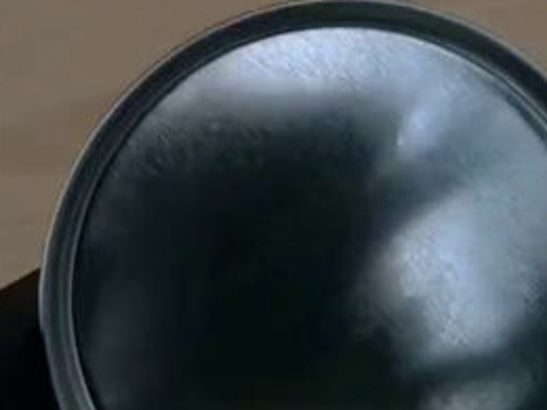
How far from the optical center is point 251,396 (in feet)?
0.24

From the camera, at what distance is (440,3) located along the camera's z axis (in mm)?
186

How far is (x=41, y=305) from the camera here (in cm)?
7.9

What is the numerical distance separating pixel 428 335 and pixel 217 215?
2.6cm

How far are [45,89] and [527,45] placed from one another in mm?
135

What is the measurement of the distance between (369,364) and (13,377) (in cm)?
3.7

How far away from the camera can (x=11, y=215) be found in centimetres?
18.7

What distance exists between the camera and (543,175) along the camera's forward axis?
7.6 cm

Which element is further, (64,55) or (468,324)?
(64,55)

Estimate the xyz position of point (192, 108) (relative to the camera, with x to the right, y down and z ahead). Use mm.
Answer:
(-9, -11, 79)

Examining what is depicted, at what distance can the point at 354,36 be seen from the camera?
0.08 m

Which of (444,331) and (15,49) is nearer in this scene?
(444,331)

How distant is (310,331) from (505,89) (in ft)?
0.12

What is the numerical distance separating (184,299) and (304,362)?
0.048 ft

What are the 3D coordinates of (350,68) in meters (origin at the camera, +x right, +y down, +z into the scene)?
(0.009, -0.016, 0.078)

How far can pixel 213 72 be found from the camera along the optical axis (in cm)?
7.9

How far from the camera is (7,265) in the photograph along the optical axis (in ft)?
0.61

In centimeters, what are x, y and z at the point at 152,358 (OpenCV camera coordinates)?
(-1.3, 1.6, 7.5)

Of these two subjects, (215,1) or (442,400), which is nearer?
(442,400)

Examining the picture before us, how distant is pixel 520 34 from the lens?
18.2 centimetres

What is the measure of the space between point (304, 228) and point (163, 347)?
20 millimetres
